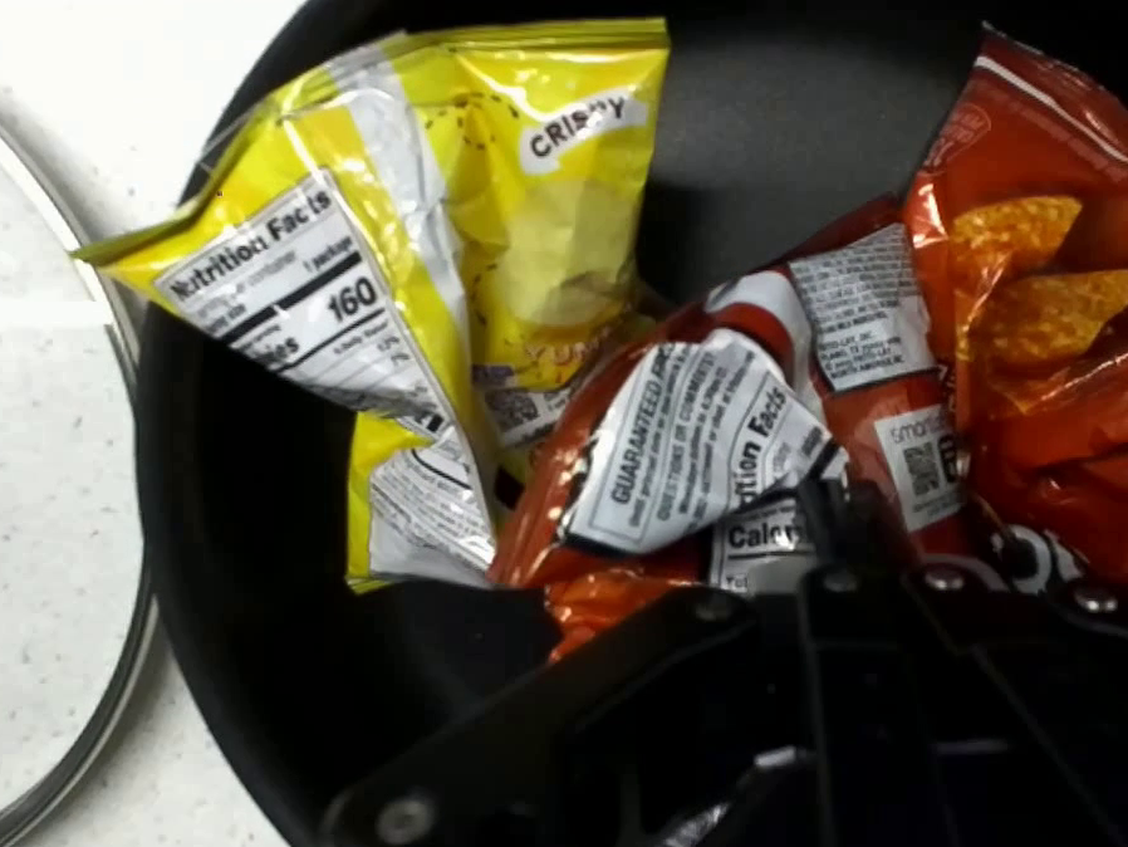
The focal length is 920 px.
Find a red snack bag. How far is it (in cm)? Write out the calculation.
Position in the image: (1121, 328)
Opposite edges: (1103, 453), (1112, 96)
Apparent span = sqrt((1112 - 1103)^2 + (453 - 96)^2) = 357 px
Physical span: about 8.1 cm
Depth = focal length * physical span / apparent span = 920 * 8.1 / 357 = 20.9 cm
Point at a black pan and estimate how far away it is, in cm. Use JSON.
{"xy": [808, 96], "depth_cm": 24.1}
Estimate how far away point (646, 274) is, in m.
0.252
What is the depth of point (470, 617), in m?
0.264
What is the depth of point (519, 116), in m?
0.173
